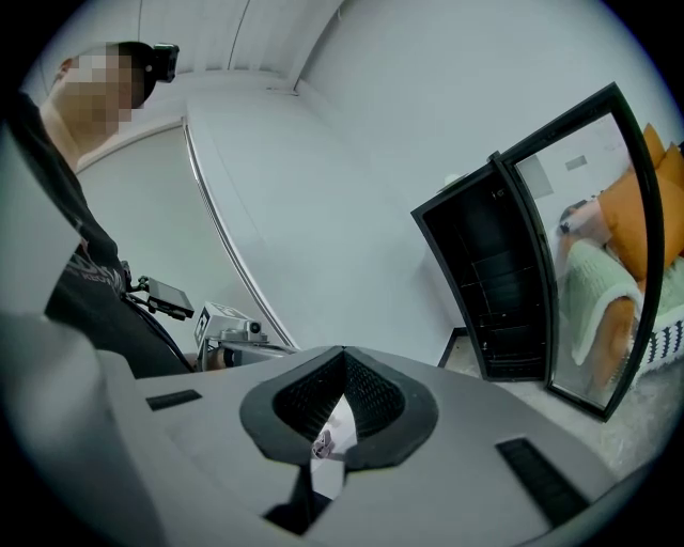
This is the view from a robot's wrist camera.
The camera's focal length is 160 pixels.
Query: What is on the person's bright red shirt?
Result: The shirt is actually dark, not bright red, and it has some light lettering on the front.
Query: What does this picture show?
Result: A fisheye view from a gripper shows a person in a dark shirt and cap with a head-mounted camera, in a white-walled room with an open black cabinet whose door is mirrored or glass.
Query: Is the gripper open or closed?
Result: Mostly closed, with the tips together
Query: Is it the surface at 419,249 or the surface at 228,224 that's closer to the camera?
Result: the surface at 228,224
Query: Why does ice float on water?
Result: Ice is less dense than liquid water because water expands when it freezes.
